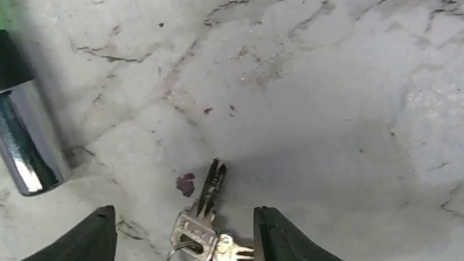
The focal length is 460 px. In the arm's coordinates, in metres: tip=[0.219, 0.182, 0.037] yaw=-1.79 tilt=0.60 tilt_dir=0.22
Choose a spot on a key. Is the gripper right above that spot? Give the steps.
Key: at (193, 235)
Where the gripper would land: (208, 194)
Error right in the image ≈ -0.007 m
Error up in the image ≈ -0.018 m
Image right, in the arm's axes = (cos(yaw), sin(yaw)) = (cos(-1.79), sin(-1.79)) = (-0.217, -0.976)
Image up, in the arm's axes = (-sin(yaw), cos(yaw)) = (0.976, -0.217)
Move = error right × image right + error up × image up = -0.007 × (-0.217, -0.976) + (-0.018) × (0.976, -0.217) = (-0.016, 0.011) m
New position = tip + move = (0.219, 0.182) + (-0.016, 0.011) = (0.203, 0.193) m
Length of the move = √((-0.016)² + 0.011²) = 0.019 m
Lined up (within 0.02 m)? 0.019 < 0.02, so yes
